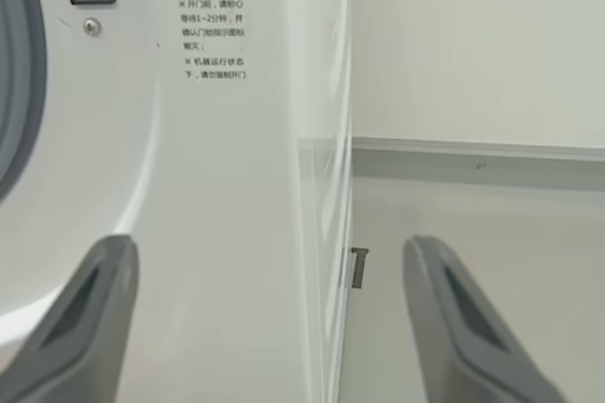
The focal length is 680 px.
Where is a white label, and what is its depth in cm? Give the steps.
Location: (209, 10)
Edge pixels: (178, 33), (250, 30)
Span in the image = √((250 - 178)² + (33 - 30)²) = 72 px
Physical span ≈ 3.2 cm
Depth = focal length × physical span / span in the image = 680 × 3.2 / 72 = 30.2 cm
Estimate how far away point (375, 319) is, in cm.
79.1
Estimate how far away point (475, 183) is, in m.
1.015
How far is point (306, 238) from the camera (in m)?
0.371
